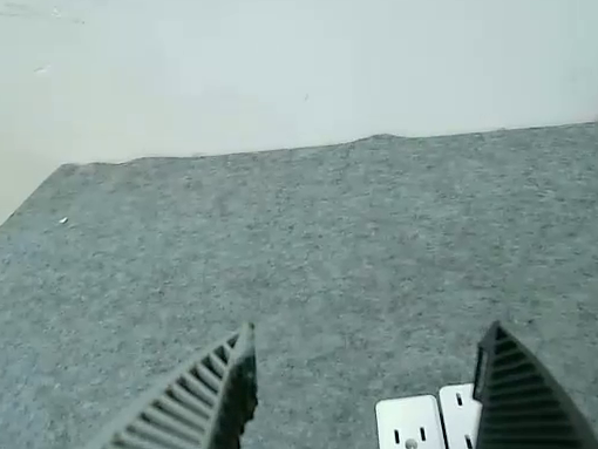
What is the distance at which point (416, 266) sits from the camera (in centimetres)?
35.0

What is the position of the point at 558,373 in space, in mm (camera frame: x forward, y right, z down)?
(270, 135, 77)

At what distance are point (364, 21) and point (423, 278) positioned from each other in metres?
0.214

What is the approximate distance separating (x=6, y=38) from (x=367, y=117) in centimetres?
33.4

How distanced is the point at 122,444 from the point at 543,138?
439 millimetres

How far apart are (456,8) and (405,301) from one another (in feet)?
0.764

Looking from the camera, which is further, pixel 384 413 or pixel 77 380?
pixel 77 380

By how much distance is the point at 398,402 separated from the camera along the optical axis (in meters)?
0.249

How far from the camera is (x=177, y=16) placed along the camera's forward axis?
44.7 centimetres

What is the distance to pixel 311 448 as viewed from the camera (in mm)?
264

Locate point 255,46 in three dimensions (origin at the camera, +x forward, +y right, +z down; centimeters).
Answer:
(45.1, -3.7, -14.9)

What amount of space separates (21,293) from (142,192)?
0.134 m

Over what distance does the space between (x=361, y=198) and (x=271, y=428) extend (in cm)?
20.4

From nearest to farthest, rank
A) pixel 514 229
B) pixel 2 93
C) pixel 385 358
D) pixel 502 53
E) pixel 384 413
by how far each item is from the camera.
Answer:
pixel 384 413, pixel 385 358, pixel 514 229, pixel 502 53, pixel 2 93

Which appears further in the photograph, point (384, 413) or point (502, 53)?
point (502, 53)

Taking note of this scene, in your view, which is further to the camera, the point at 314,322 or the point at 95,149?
the point at 95,149

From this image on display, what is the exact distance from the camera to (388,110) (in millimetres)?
468

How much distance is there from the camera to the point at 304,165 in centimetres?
47.4

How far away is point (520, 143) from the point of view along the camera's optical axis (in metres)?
0.442

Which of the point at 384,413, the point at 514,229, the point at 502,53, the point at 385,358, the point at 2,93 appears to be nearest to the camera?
the point at 384,413

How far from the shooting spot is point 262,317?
1.120ft

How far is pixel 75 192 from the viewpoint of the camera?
0.519 m

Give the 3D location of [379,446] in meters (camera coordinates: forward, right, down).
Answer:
(0.238, 0.037, 0.101)
